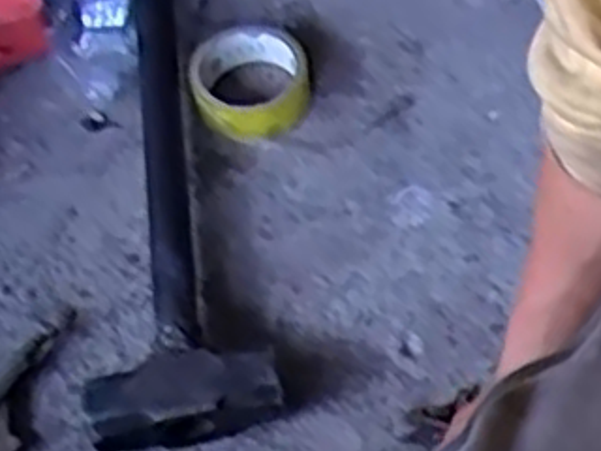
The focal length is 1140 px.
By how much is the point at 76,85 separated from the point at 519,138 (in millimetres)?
354

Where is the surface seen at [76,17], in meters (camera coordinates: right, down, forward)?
(-0.176, -0.164, 0.970)

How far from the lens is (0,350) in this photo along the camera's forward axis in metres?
0.894

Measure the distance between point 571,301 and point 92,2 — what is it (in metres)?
0.566

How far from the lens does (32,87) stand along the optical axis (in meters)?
0.989

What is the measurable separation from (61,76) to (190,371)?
28.3 centimetres

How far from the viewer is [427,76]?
983mm

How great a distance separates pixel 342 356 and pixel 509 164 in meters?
0.215

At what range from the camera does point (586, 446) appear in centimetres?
28.9

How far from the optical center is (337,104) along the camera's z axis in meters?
0.977

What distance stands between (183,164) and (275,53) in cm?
12.9

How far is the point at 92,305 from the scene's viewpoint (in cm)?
90.0

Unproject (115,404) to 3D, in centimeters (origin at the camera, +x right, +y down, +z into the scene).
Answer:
(-12.6, 12.3, 79.6)

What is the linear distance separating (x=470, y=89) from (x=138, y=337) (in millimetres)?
346

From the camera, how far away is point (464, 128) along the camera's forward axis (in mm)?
950

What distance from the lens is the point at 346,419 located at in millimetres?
828

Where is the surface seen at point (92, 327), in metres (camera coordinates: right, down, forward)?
(-0.156, 0.079, 0.890)

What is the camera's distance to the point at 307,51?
3.236 feet
